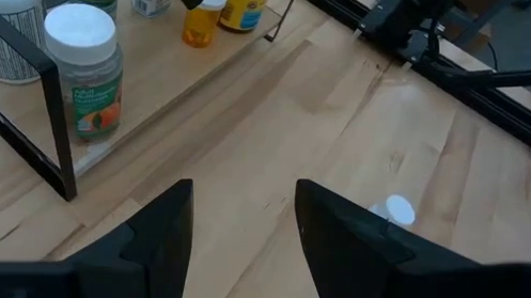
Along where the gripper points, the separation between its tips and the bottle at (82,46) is 0.15 metres.
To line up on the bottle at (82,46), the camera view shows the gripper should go up.
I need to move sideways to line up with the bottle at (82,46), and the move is 0.11 metres left.
